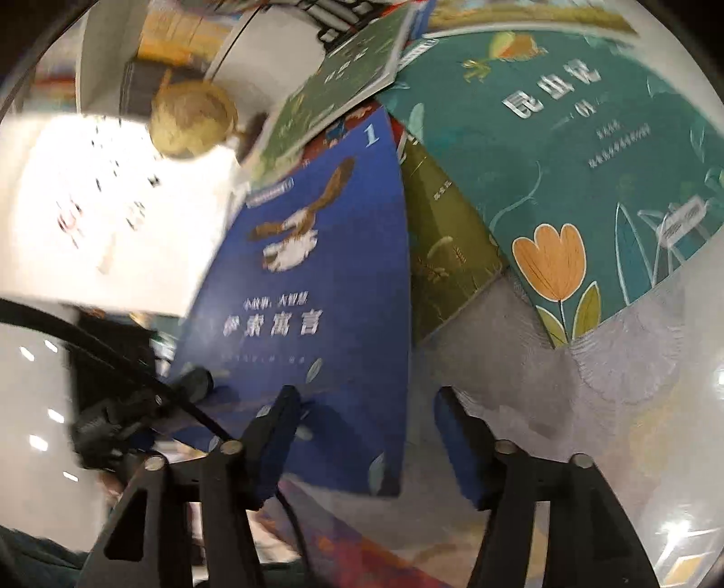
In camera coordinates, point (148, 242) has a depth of 129.5 centimetres.
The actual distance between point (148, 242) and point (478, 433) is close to 190.9 centimetres.
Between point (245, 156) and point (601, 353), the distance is 64.4 centimetres.
